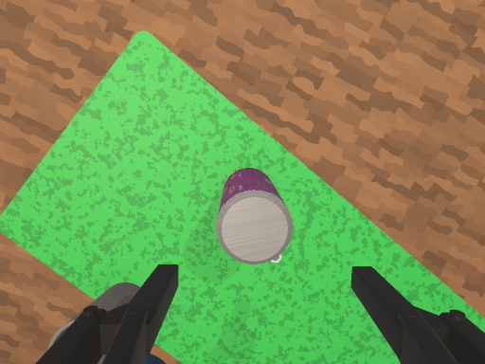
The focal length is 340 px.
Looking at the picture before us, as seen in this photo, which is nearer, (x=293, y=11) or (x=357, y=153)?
(x=293, y=11)

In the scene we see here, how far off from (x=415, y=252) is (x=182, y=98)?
303 millimetres

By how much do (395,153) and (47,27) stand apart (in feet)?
1.229

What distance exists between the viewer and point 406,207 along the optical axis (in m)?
0.369

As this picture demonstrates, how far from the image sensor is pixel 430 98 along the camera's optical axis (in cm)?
35.1

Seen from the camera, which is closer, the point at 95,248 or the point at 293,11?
the point at 293,11

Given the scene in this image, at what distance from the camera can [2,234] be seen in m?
0.368

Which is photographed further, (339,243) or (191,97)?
(339,243)

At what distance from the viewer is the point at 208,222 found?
1.204ft

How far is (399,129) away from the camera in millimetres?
355

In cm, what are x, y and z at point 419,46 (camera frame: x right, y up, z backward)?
(17.9, 13.7, -34.2)

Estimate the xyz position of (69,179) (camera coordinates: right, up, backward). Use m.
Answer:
(-0.182, 0.002, -0.357)

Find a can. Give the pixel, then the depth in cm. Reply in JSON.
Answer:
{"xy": [253, 218], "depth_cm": 22.9}

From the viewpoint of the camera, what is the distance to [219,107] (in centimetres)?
34.7

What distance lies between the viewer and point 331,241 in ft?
1.222

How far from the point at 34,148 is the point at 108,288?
0.169 metres

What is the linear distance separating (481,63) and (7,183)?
507 mm

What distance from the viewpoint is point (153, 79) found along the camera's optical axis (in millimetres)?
342
